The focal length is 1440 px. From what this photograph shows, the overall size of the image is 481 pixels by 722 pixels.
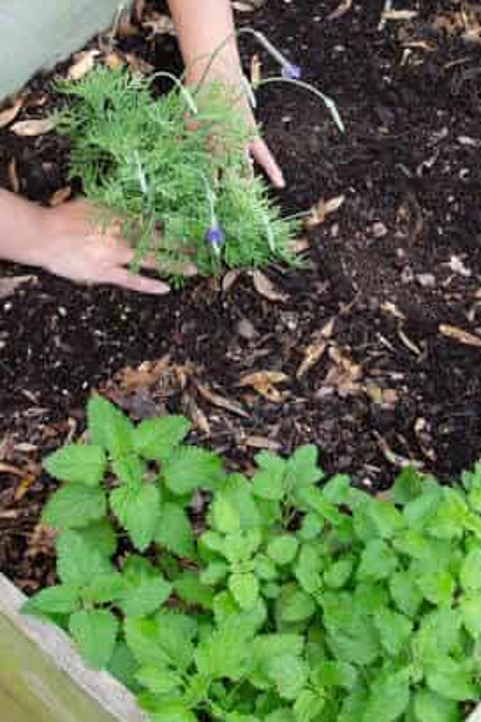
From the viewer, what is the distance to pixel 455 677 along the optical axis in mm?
1871

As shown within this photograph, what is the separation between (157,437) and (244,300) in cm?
57

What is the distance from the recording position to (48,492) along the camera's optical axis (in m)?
2.30

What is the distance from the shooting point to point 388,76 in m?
2.78

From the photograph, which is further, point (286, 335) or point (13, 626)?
point (286, 335)

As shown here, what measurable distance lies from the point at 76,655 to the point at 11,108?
3.99ft

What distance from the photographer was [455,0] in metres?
2.89

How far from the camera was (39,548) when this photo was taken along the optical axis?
7.34 feet

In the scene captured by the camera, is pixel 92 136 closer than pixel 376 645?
No

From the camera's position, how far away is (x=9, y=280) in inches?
97.3

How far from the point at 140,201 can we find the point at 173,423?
576 millimetres

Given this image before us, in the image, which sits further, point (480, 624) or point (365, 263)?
point (365, 263)

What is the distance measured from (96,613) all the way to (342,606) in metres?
0.31

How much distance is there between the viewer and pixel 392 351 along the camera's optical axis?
245cm

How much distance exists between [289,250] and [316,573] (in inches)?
30.3

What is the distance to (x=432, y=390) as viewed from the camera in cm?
241

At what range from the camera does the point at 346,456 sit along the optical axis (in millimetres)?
2343

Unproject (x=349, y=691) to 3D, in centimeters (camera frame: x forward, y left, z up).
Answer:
(189, -14, -42)

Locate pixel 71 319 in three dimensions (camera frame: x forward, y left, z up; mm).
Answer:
(2438, 284, 72)

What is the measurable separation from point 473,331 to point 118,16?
95cm

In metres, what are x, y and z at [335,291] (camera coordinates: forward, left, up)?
(2.50, -0.17, 0.12)
